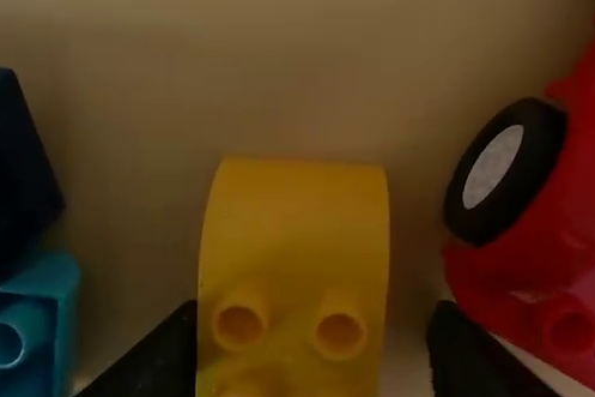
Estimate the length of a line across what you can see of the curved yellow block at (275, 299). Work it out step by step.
True size ≈ 3.1 cm
Endpoints: (197, 298), (385, 302)
Size in the image = √((385 - 197)² + (302 - 298)²) = 188 px
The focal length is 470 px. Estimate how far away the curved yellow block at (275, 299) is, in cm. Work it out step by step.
Distance from the camera = focal length × true size / size in the image = 470 × 3.1 / 188 = 7.8 cm
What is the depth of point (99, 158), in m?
0.098
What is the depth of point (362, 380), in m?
0.078
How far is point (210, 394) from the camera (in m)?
0.078
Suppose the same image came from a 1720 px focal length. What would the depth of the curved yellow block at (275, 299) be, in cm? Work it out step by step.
Distance from the camera = focal length × true size / size in the image = 1720 × 3.1 / 188 = 28.4 cm
